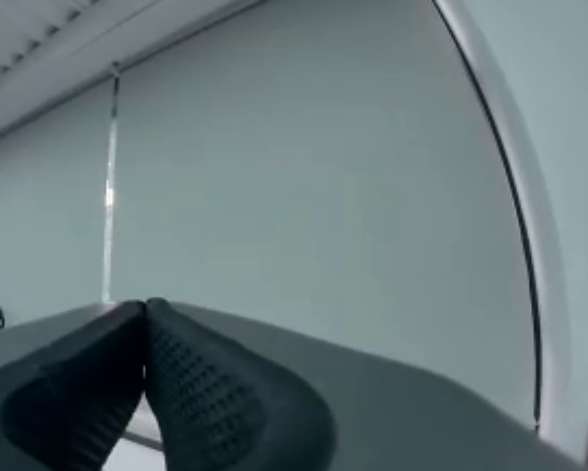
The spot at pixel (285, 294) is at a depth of 1.41 metres.
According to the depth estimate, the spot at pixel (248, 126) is 1.50 metres from the camera.
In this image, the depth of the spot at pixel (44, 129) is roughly 2.00 metres.
